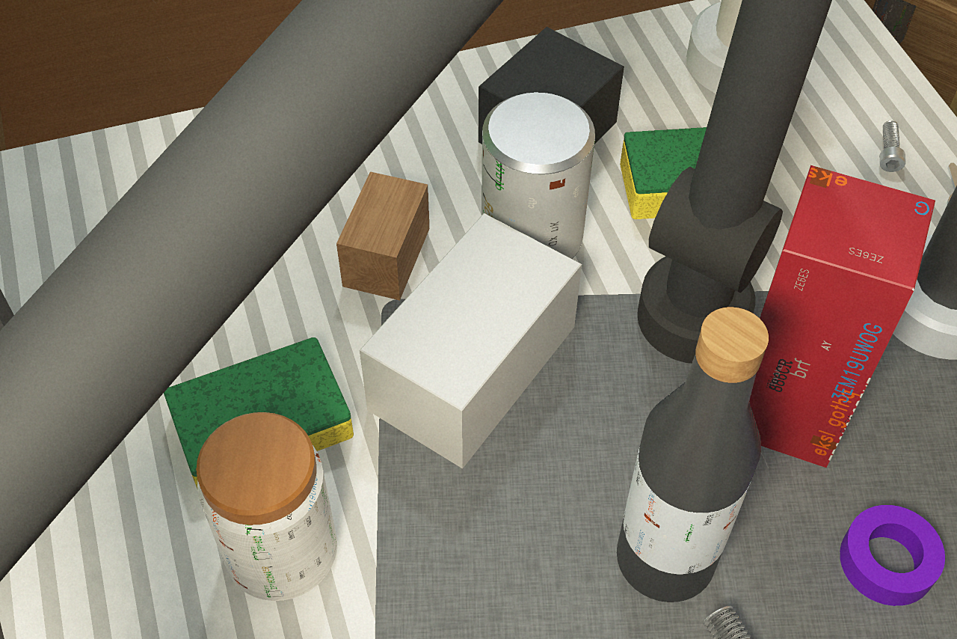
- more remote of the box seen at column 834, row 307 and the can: can
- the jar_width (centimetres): 6.5
